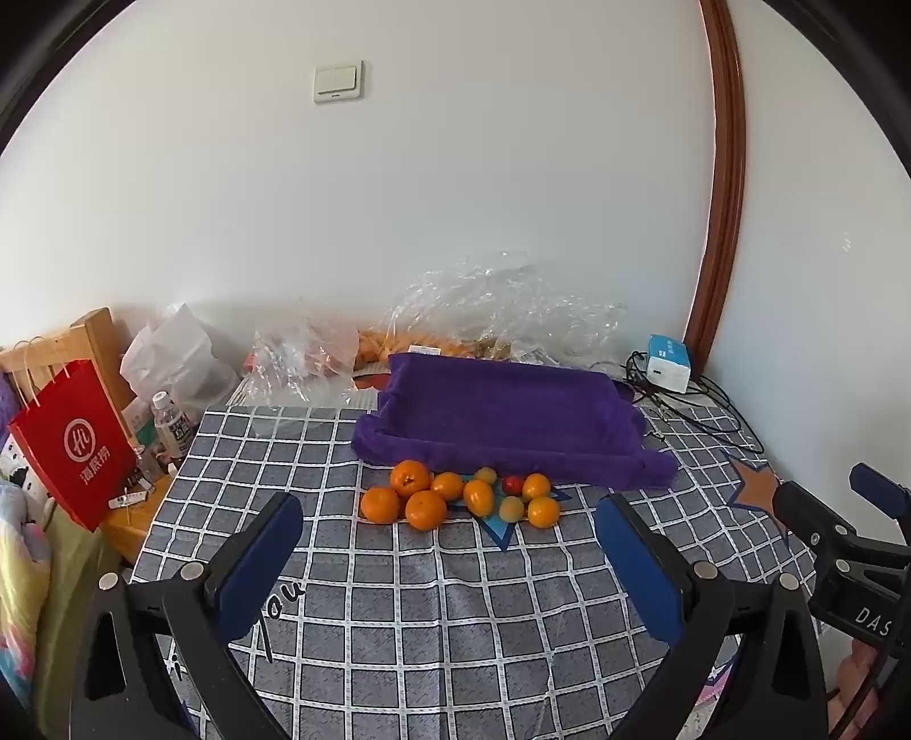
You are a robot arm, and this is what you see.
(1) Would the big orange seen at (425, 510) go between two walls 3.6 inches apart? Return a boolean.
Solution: True
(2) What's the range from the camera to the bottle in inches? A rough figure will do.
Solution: Roughly 18 inches from the viewpoint.
